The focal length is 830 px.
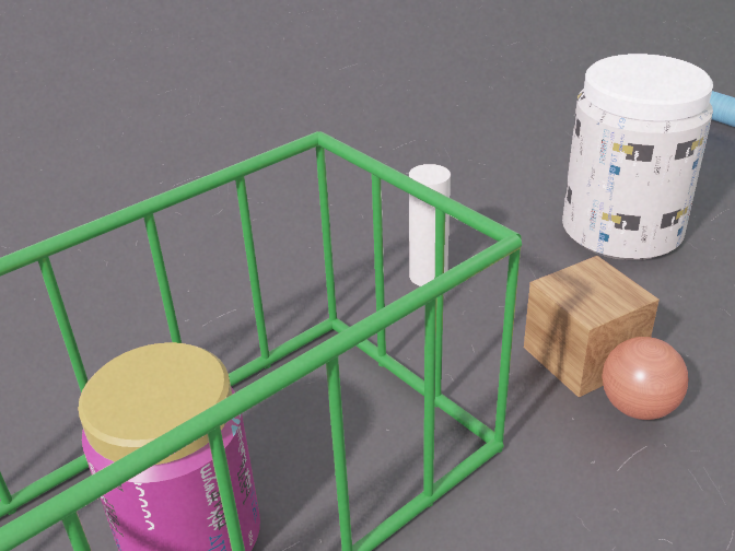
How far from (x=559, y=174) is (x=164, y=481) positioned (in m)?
0.464

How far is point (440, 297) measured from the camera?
432 millimetres

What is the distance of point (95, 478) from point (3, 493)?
189mm

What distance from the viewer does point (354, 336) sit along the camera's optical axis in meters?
0.317

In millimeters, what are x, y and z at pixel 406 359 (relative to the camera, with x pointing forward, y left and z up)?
(514, -24, -52)

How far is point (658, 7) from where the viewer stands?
1028 mm

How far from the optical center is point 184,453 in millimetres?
337

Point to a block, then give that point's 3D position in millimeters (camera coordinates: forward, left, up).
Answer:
[584, 320], at (456, -121, -25)

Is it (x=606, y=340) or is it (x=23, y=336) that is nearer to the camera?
(x=606, y=340)

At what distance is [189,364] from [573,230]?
337 millimetres

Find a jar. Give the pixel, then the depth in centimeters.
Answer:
(637, 154), 53.5 centimeters

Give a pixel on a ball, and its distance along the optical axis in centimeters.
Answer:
(644, 377), 43.7 centimeters

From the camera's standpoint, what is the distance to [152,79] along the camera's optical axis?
2.913ft

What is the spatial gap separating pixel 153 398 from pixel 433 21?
773 mm

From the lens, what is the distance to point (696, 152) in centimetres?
54.3

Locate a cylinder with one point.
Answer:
(426, 224)

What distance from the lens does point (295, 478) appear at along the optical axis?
0.441 m

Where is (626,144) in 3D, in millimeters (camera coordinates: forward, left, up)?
(534, -169, 85)

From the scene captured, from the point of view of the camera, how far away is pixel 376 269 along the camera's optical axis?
1.528 feet
